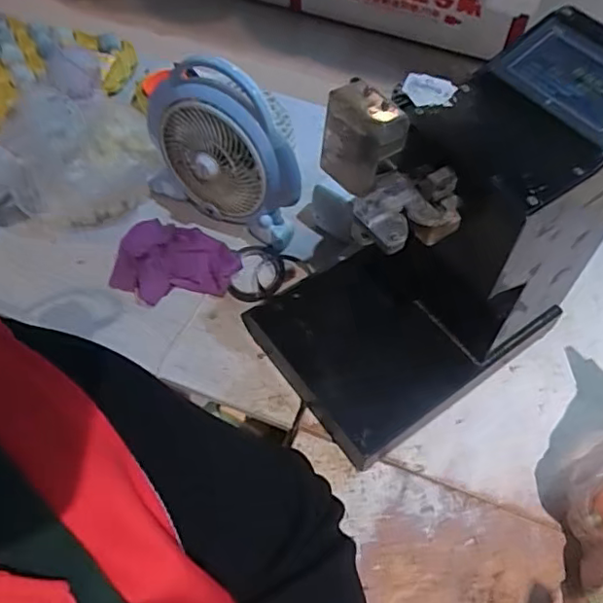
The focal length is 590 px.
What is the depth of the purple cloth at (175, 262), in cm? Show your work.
Opposite edges: (114, 262), (241, 262)
True span: about 19.3 cm
Span in pixels = 241 - 114 = 127 px
Depth = focal length * true span / span in pixels = 590 * 19.3 / 127 = 89.7 cm
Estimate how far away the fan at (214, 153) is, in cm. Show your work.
Opposite edges: (183, 59), (282, 250)
True span: about 31.9 cm
Span in pixels = sqrt((282 - 183)^2 + (250 - 59)^2) = 215 px
Depth = focal length * true span / span in pixels = 590 * 31.9 / 215 = 87.5 cm
